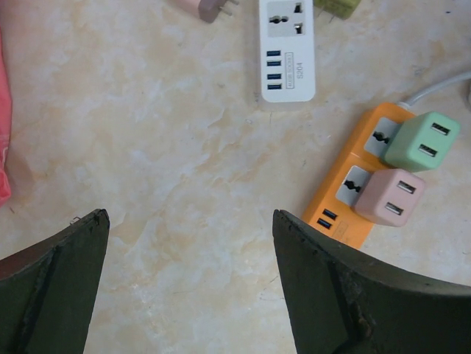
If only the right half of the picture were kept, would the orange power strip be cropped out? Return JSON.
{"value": "no"}

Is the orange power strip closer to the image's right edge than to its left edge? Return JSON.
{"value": "yes"}

